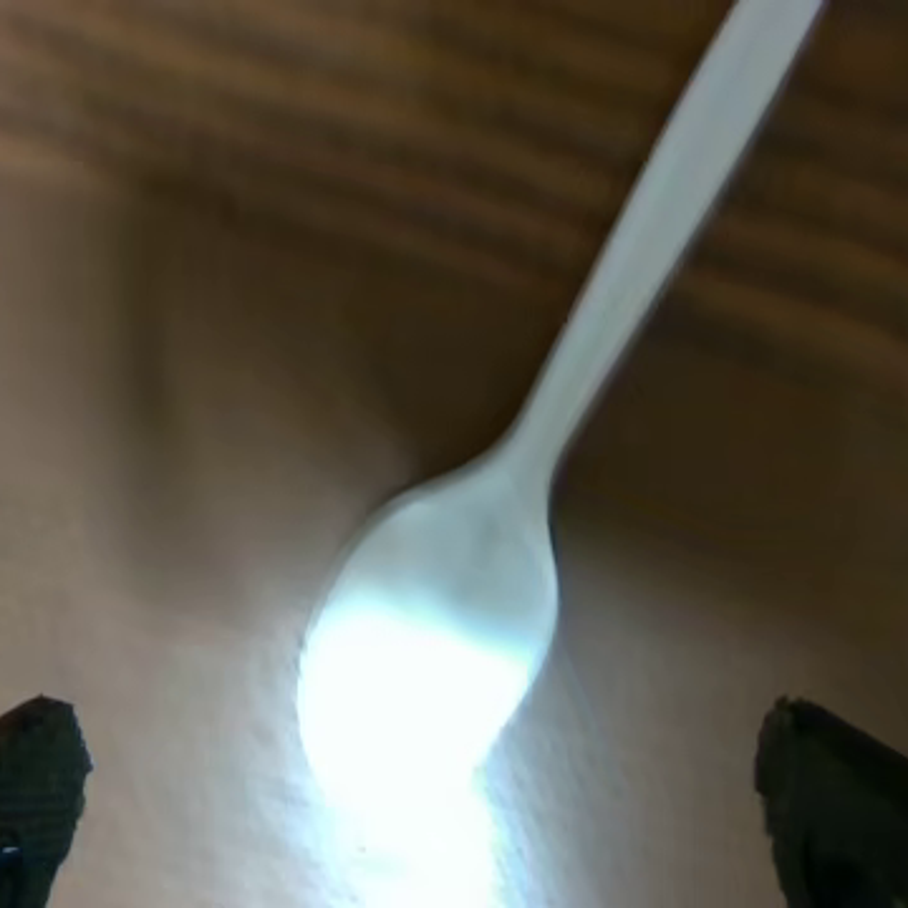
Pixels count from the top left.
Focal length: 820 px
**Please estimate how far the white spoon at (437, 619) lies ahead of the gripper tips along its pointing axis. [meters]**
0.044 m

